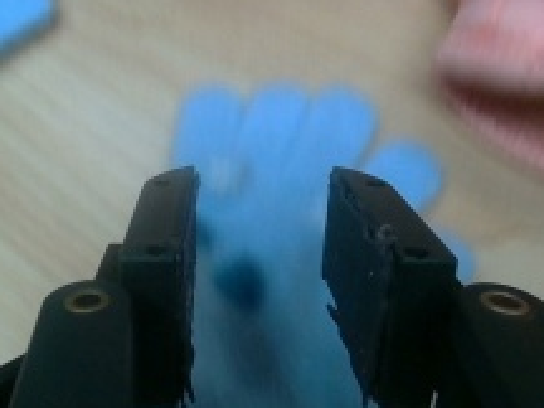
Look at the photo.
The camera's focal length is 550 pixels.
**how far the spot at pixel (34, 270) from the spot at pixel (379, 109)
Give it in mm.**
approx 111 millimeters

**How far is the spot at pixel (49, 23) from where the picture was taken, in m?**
The spot at pixel (49, 23) sits about 0.181 meters away.

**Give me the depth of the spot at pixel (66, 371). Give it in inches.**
Its depth is about 2.2 inches.

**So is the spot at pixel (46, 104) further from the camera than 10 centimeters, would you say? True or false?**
true

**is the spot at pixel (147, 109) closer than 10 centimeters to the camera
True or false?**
false

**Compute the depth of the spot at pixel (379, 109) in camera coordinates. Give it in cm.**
About 17.2 centimeters.

